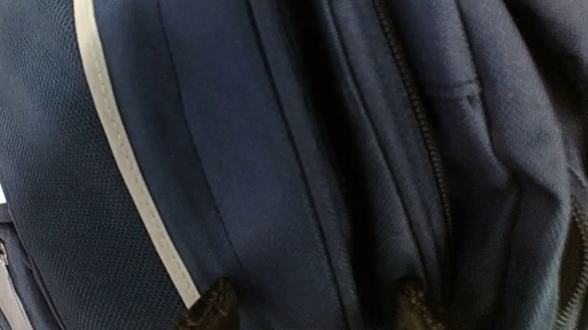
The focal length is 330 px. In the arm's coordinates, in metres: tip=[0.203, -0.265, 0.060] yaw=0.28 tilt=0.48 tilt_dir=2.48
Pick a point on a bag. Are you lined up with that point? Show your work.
Bag: at (294, 75)
Where the gripper would land: (315, 296)
Offset right in the image ~ -0.002 m
Offset up in the image ~ 0.065 m
Image right, in the arm's axes = (cos(yaw), sin(yaw)) = (cos(0.28), sin(0.28)) = (0.961, 0.276)
Image up, in the arm's axes = (-sin(yaw), cos(yaw)) = (-0.276, 0.961)
Move = offset right * image right + offset up * image up = -0.002 * (0.961, 0.276) + 0.065 * (-0.276, 0.961) = (-0.020, 0.062) m
Target = tip + move = (0.203, -0.265) + (-0.020, 0.062) = (0.183, -0.203) m
Length of the move = sqrt((-0.020)**2 + 0.062**2) = 0.065 m
Lined up (within 0.02 m)? 0.065 >= 0.02, so no
